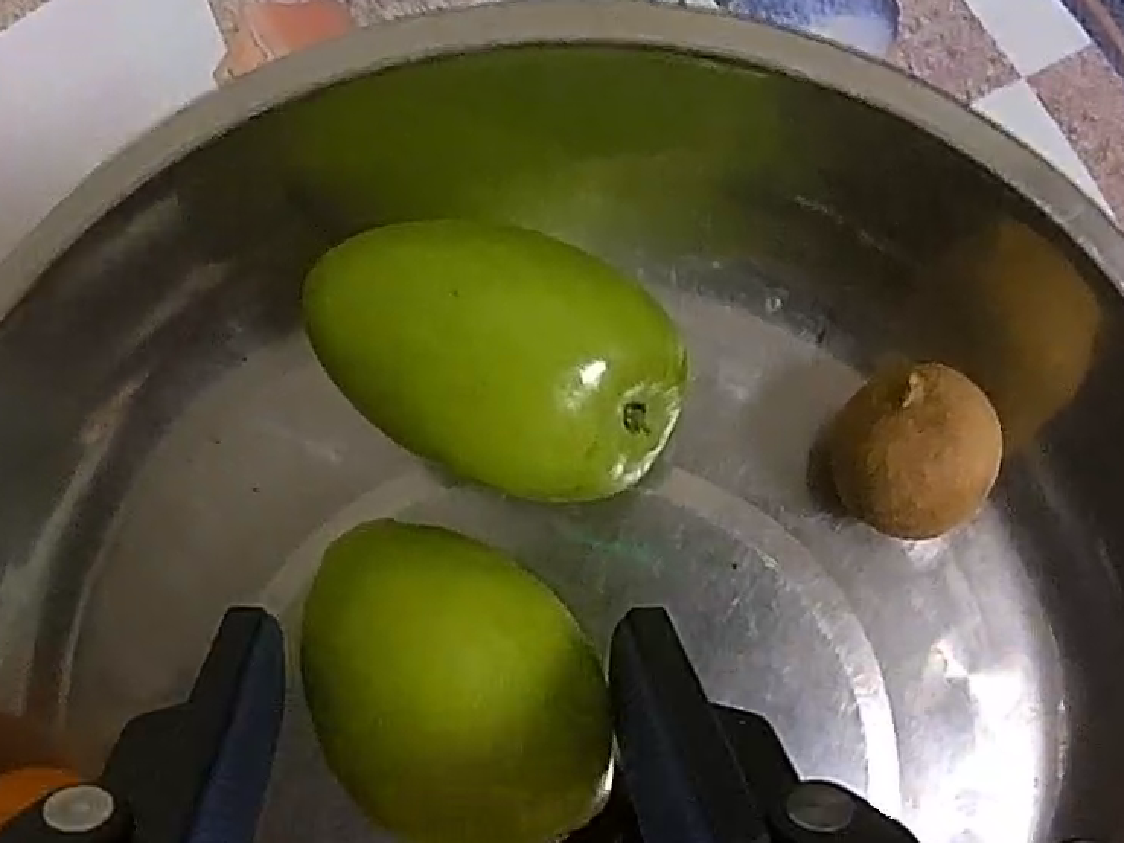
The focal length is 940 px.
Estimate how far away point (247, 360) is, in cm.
16.1
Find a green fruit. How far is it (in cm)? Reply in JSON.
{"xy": [456, 683], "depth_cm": 10.2}
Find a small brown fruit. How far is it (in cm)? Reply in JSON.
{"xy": [913, 450], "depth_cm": 11.6}
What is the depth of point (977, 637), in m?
0.127
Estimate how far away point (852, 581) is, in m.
0.134
